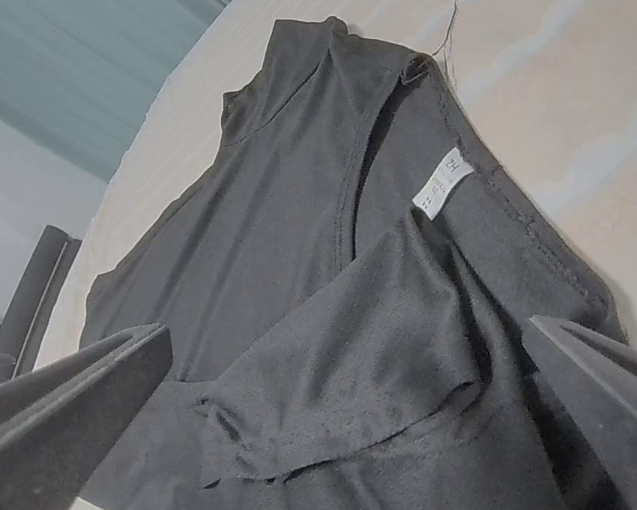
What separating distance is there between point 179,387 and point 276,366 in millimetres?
115

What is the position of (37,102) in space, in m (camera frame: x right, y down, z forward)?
(-1.719, -0.796, 1.920)

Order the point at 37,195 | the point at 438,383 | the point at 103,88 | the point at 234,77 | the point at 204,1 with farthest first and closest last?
1. the point at 37,195
2. the point at 103,88
3. the point at 204,1
4. the point at 234,77
5. the point at 438,383

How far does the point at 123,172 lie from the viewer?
1.07 meters

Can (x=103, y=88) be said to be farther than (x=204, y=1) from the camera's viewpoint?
Yes

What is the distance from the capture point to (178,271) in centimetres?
35.3

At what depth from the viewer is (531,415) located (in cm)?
10.7

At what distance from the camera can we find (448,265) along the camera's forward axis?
148 millimetres

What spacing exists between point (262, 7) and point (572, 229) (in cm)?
72.8

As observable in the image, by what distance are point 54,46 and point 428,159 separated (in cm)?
226.3

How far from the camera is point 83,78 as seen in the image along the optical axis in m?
1.80

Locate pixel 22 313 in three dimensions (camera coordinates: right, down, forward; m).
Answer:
(-1.662, 0.433, 1.981)

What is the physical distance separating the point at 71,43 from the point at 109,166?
95.6 centimetres

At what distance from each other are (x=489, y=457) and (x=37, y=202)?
2.78 m

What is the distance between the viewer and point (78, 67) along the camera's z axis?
5.685ft

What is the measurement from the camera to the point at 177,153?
1.981ft

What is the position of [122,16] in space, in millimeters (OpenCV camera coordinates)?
(-953, -1052, 1477)

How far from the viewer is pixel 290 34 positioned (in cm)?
34.1

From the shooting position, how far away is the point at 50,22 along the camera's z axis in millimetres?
1487

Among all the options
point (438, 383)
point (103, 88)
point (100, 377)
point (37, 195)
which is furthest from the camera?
point (37, 195)

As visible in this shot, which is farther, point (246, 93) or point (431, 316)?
point (246, 93)

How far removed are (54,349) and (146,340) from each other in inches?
33.20

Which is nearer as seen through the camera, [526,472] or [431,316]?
[526,472]
